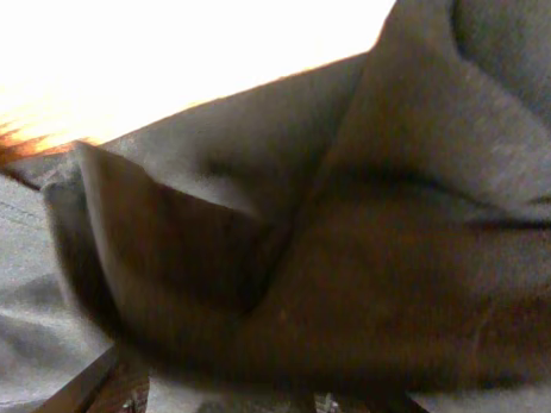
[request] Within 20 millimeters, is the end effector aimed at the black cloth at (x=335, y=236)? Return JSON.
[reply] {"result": false}
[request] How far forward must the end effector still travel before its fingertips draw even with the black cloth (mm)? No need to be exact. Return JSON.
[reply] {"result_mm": 30}
